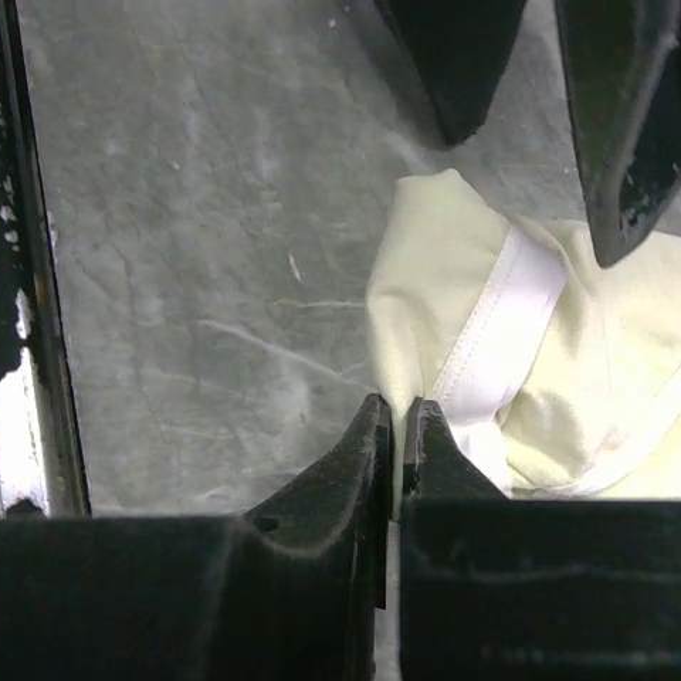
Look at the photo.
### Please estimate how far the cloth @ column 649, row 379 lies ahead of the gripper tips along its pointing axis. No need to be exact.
About 3 centimetres along the axis.

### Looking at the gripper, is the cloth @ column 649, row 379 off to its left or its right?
Right, as far as I can tell.

